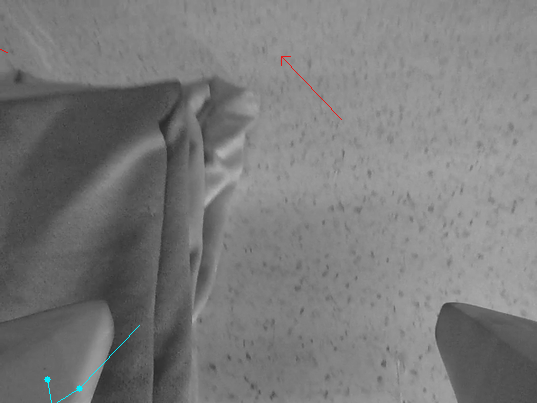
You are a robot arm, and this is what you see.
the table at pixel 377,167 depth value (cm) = 19.6
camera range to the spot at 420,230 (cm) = 17.8
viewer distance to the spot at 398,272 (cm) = 16.9
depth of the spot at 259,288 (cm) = 16.8
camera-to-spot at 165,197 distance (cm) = 14.6
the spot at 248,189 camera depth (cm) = 19.3
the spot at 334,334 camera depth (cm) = 15.7
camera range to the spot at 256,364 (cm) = 15.3
